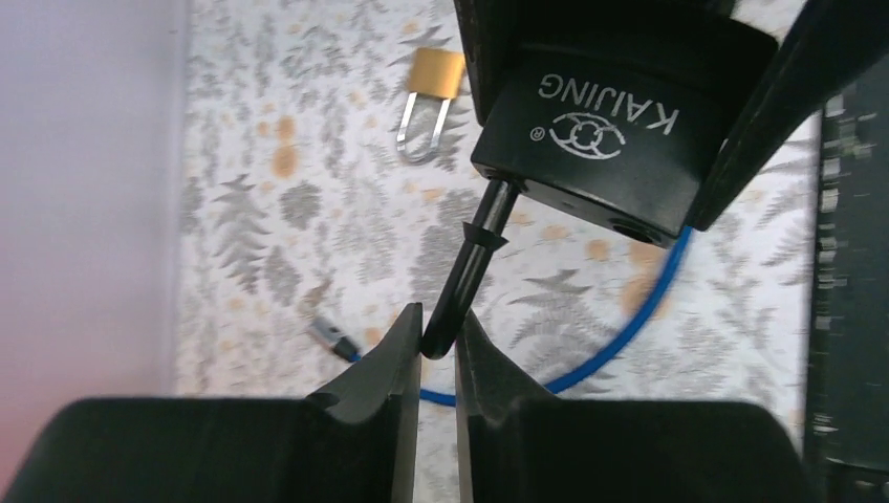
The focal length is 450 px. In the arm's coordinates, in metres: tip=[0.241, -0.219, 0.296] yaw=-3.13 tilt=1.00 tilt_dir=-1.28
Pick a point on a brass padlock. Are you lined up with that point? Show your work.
Brass padlock: at (439, 65)
Going straight down, the gripper lands at: (570, 296)
Offset right in the image ≈ -0.118 m
Offset up in the image ≈ 0.228 m
Image right, in the arm's axes = (cos(yaw), sin(yaw)) = (cos(-3.13), sin(-3.13)) = (-1.000, -0.012)
Image up, in the arm's axes = (-sin(yaw), cos(yaw)) = (0.012, -1.000)
Move = offset right × image right + offset up × image up = -0.118 × (-1.000, -0.012) + 0.228 × (0.012, -1.000) = (0.121, -0.227) m
Goal = tip + move = (0.241, -0.219) + (0.121, -0.227) = (0.362, -0.446) m
Length of the move = √(0.121² + (-0.227)²) = 0.257 m
Lined up (within 0.02 m)? 0.257 ≥ 0.02, so no
